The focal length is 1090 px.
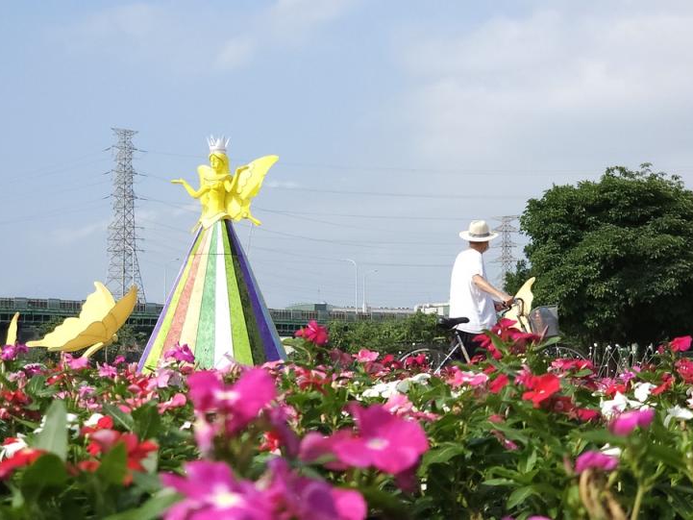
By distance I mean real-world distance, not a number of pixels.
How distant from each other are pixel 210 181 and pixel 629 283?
26.1 meters

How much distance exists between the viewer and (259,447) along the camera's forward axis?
8.69ft

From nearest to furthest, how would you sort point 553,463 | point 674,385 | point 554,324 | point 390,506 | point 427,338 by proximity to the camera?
1. point 390,506
2. point 553,463
3. point 674,385
4. point 554,324
5. point 427,338

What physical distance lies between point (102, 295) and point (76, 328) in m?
0.64

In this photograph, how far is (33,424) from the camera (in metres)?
3.09

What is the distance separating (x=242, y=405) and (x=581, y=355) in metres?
11.4

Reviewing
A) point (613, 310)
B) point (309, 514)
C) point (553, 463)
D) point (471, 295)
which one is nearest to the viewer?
point (309, 514)

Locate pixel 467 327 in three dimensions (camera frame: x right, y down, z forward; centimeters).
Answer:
(96, 54, 871)

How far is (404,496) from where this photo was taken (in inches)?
108

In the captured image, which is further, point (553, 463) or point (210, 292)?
point (210, 292)

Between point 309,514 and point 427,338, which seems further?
point 427,338

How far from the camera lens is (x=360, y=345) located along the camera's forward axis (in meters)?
46.4

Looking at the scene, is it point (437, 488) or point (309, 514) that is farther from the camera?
point (437, 488)

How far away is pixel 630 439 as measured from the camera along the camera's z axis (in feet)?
5.48

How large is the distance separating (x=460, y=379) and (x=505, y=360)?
44cm

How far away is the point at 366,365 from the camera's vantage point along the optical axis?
5.17 metres

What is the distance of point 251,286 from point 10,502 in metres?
10.1

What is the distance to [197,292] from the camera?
1225 cm

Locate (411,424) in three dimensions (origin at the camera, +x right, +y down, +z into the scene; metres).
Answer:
(0.08, 0.20, 1.32)

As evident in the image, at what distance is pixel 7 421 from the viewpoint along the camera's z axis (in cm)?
343

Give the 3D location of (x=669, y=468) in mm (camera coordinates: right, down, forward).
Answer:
(736, 476, 2511)

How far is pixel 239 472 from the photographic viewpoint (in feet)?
4.09

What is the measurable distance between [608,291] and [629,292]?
634 mm
